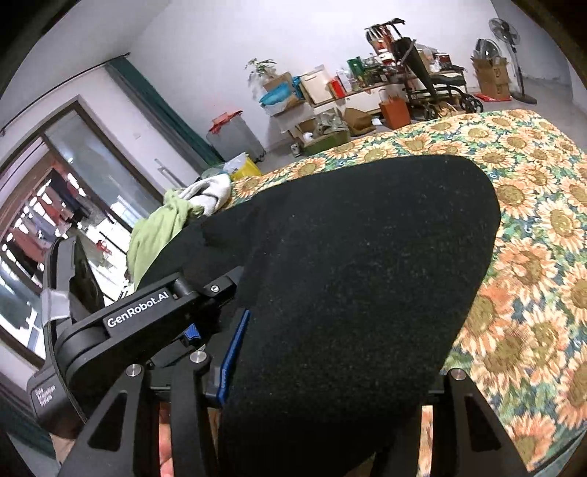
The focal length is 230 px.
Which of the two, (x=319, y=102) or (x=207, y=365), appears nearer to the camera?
(x=207, y=365)

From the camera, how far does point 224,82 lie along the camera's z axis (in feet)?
5.75

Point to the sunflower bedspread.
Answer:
[531, 228]

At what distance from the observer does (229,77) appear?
170.3 centimetres

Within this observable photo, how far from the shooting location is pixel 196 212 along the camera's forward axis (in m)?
0.48

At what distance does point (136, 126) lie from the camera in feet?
5.40

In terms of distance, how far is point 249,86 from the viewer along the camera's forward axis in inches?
70.81

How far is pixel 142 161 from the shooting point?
171.7cm

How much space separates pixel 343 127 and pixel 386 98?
1.650 feet

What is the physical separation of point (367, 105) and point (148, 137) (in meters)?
2.20

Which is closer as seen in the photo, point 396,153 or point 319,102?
point 396,153

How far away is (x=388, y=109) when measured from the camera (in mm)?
1406

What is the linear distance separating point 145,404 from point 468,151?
0.43 meters

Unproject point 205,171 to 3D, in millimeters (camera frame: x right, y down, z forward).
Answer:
(-1074, -1026, 2419)

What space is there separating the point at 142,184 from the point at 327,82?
2002 millimetres

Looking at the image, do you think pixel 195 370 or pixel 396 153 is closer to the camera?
pixel 195 370

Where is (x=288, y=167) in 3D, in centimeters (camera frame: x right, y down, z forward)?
(-1.3, -18.7, 44.5)

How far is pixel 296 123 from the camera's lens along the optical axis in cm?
177.2
